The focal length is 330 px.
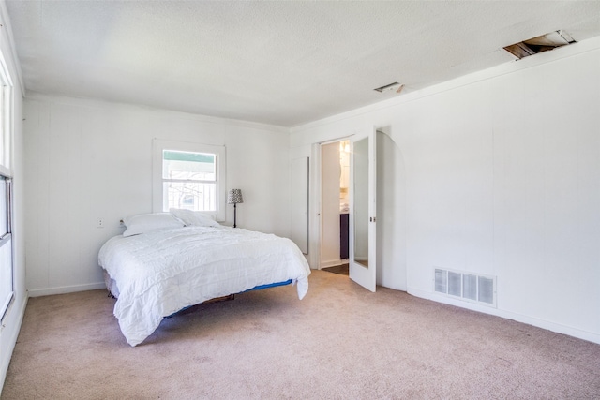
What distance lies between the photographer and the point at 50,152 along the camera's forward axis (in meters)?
3.90

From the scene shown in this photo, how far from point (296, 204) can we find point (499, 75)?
337cm

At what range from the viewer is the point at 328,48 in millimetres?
2699

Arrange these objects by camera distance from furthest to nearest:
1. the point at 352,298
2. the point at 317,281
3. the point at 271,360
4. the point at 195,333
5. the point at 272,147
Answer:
the point at 272,147
the point at 317,281
the point at 352,298
the point at 195,333
the point at 271,360

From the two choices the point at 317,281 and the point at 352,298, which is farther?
the point at 317,281

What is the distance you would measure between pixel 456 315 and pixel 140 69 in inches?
149

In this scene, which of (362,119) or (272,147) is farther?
(272,147)

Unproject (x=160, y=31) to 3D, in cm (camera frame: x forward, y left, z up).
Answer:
(242, 101, 123)

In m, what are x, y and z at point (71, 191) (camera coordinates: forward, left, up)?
(4.02, 2.76, 0.10)

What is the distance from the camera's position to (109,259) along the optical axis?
11.1ft

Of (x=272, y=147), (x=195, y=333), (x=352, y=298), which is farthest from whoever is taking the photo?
(x=272, y=147)

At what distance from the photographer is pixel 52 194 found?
154 inches

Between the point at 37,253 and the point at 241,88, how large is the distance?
9.90 feet

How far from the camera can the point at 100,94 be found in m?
3.87

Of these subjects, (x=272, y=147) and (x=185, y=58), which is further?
(x=272, y=147)

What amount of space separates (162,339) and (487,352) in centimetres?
245

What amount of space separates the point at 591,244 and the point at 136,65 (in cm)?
409

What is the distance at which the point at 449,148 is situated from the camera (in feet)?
11.5

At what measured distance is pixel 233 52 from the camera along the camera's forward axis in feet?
9.12

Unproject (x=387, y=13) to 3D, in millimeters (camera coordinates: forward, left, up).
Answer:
(2203, -581, 1236)

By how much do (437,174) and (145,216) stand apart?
3.49m

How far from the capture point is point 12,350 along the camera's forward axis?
2.39 meters

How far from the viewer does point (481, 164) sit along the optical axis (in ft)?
10.6
